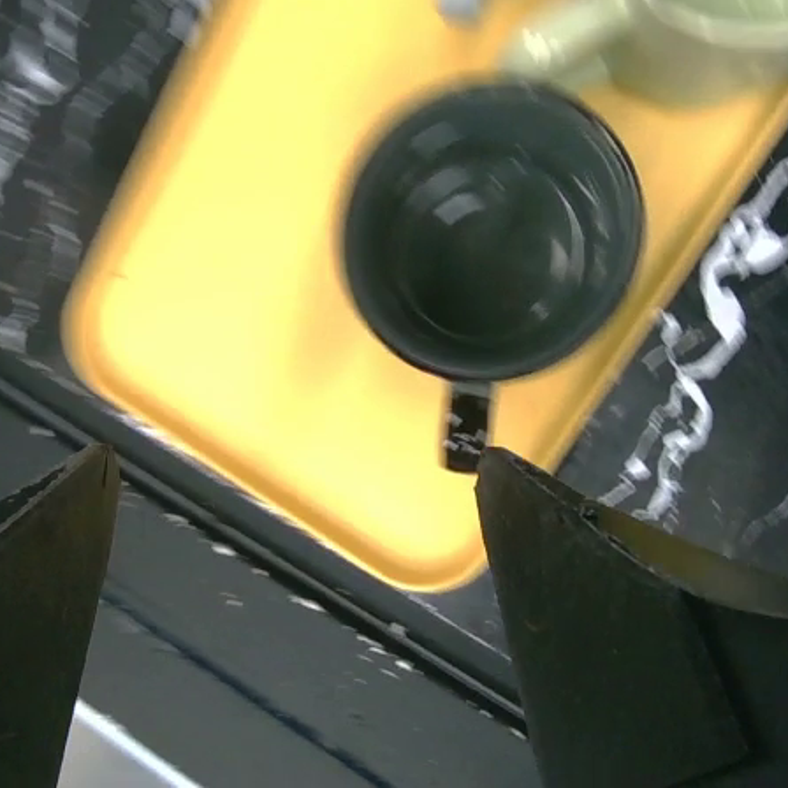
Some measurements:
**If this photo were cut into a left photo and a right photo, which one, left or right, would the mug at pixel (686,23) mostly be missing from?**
left

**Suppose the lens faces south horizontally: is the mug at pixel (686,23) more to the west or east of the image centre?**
west

